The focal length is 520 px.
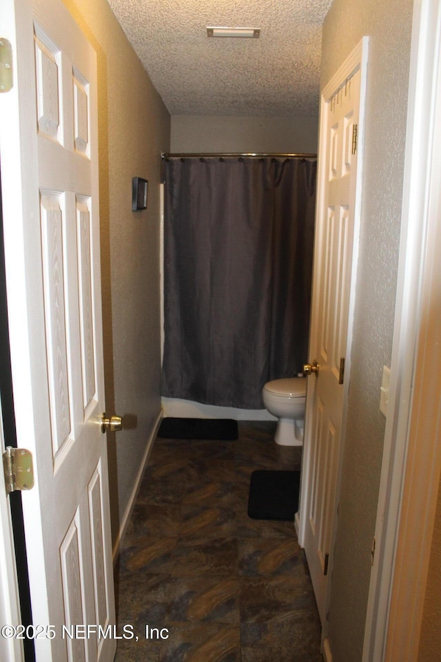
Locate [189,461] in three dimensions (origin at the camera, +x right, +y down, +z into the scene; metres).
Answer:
(-0.20, 0.84, 3.32)

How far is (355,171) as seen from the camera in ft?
5.08

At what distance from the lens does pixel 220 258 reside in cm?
365

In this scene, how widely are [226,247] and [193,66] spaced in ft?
4.10

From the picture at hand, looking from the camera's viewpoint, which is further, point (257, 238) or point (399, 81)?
point (257, 238)

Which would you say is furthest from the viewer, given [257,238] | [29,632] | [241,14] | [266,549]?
[257,238]

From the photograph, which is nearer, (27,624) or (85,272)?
(27,624)

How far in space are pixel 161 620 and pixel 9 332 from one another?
155cm

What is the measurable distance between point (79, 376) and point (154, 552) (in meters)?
1.42

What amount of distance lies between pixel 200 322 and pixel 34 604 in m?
2.78

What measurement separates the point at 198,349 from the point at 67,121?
2.70 meters

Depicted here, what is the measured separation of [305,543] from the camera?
7.91 ft

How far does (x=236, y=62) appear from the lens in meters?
2.58

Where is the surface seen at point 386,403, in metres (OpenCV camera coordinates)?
(0.38, 0.17, 1.20)

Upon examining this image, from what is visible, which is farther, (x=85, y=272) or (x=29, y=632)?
(x=85, y=272)

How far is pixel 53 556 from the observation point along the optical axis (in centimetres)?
110

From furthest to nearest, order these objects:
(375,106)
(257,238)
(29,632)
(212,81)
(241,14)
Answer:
(257,238) → (212,81) → (241,14) → (375,106) → (29,632)

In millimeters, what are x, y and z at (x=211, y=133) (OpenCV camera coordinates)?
(-69, -1458, 3809)

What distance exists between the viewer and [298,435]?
3629mm

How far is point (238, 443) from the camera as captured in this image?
3.62m

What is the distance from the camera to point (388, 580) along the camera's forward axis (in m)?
1.04

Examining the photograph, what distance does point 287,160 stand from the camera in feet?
11.5

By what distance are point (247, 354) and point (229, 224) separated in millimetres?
940
